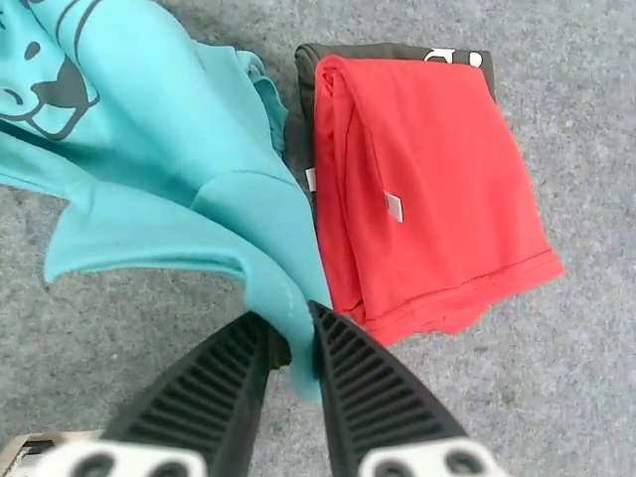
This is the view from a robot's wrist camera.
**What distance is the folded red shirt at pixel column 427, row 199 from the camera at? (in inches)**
10.8 in.

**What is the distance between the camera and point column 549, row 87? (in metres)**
0.360 m.

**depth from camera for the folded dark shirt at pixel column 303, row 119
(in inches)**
11.8 in.

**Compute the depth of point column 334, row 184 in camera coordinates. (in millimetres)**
262 mm.

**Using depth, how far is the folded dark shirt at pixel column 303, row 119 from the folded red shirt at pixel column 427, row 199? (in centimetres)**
9.8 cm.

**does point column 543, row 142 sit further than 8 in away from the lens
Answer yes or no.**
Yes.

